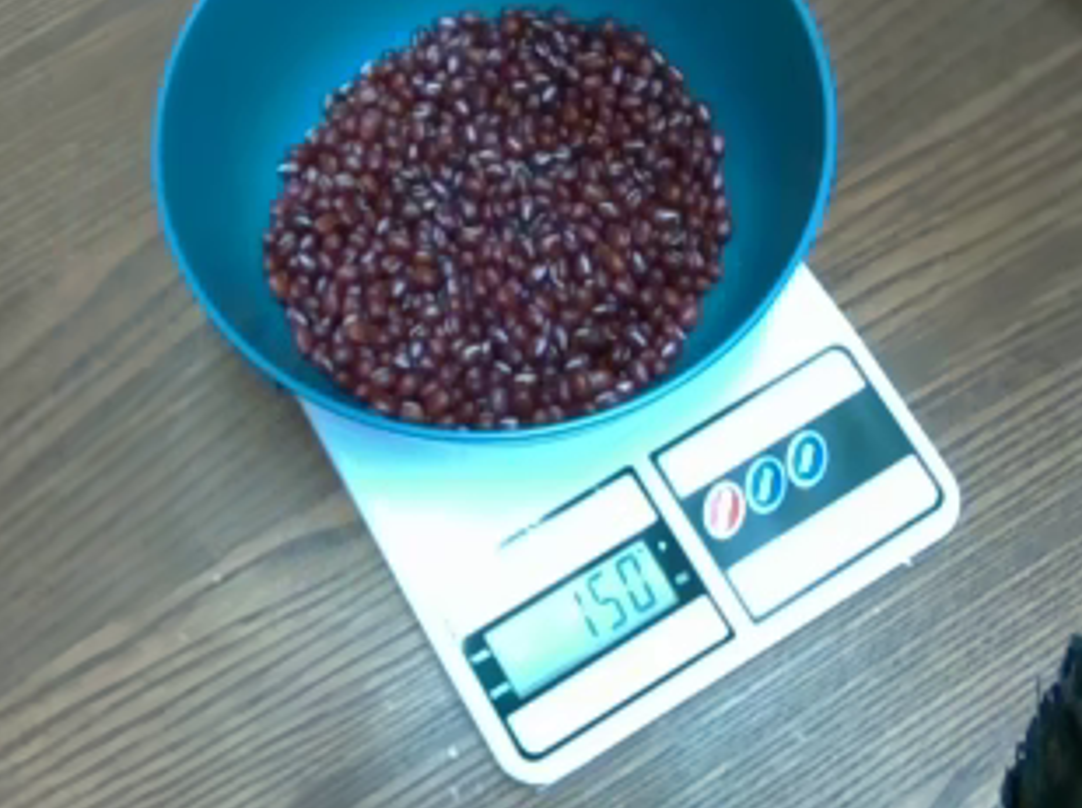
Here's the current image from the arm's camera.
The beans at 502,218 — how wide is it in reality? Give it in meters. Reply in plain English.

The estimated width of the beans at 502,218 is 0.129 m.

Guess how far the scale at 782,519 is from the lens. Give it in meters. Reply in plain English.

Along the camera's viewing axis, the scale at 782,519 is 0.324 m out.

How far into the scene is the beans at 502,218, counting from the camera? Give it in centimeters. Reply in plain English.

The distance between the lens and the beans at 502,218 is 32.1 cm.

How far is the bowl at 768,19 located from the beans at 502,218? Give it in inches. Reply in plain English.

distance from the bowl at 768,19 to the beans at 502,218 is roughly 3.5 in

